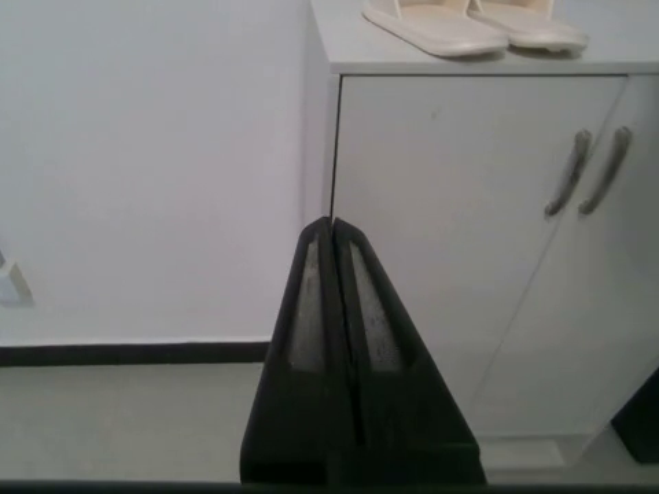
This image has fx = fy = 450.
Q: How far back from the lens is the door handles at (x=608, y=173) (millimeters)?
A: 389
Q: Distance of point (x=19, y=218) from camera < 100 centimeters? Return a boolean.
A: True
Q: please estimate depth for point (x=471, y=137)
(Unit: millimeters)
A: 356
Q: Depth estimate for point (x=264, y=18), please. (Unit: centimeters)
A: 51.1
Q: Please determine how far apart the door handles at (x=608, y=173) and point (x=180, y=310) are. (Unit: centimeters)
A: 65.1
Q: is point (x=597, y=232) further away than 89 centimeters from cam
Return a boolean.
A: False
